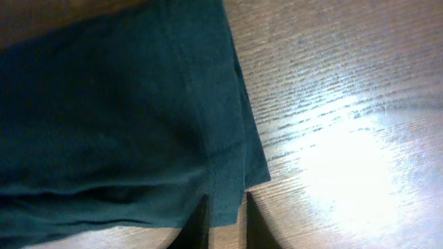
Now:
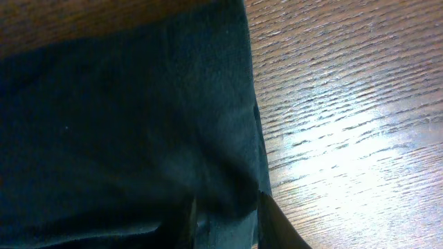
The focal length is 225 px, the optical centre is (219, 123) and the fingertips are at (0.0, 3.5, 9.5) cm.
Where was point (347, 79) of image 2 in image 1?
[318, 76]
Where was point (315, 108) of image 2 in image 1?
[295, 99]
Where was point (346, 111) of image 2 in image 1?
[319, 100]
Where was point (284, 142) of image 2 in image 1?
[272, 126]
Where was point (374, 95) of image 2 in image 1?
[340, 88]
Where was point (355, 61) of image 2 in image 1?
[324, 63]
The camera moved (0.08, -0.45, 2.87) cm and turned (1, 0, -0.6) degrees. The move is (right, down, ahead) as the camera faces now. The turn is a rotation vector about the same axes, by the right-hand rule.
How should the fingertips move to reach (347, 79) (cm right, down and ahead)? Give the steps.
In image 1: (318, 76)
Lens distortion: small
Corrected for the turn = (318, 76) rotated by (-1, 0, 0.6) degrees = (318, 81)
Parallax in x = 318 - 347 = -29 px
Pixels from centre = 318 - 219 = 99 px
Depth = (focal length * move right - pixels from centre * move ahead) / parallax = (225 * 0.08 - 99 * 2.87) / (-29) = (18 - 284.13) / (-29) = -266.13 / (-29) = 9.2 cm
Right of the camera = (x - centre x) * depth / focal length = (347 - 219) * 9.2 / 225 = 5.2 cm
Down from the camera = (y - centre y) * depth / focal length = (79 - 123) * 9.2 / 225 = -1.8 cm
From the fingertips = (right, down, depth) - fingertips = (5.2, -1.8, 9.2) - (0.0, 3.5, 9.5) = (5.2, -5.3, -0.3) cm
Would closing now pinch that exact spot? no
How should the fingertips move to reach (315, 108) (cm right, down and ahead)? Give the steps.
In image 1: (295, 99)
Lens distortion: small
Corrected for the turn = (295, 99) rotated by (-1, 0, 0.6) degrees = (295, 104)
Parallax in x = 295 - 315 = -20 px
Pixels from centre = 295 - 219 = 76 px
Depth = (focal length * move right - pixels from centre * move ahead) / parallax = (225 * 0.08 - 76 * 2.87) / (-20) = (18 - 218.12) / (-20) = -200.12 / (-20) = 10.0 cm
Right of the camera = (x - centre x) * depth / focal length = (315 - 219) * 10.0 / 225 = 4.3 cm
Down from the camera = (y - centre y) * depth / focal length = (108 - 123) * 10.0 / 225 = -0.7 cm
From the fingertips = (right, down, depth) - fingertips = (4.3, -0.7, 10.0) - (0.0, 3.5, 9.5) = (4.3, -4.2, 0.5) cm
Would closing now pinch that exact spot? no
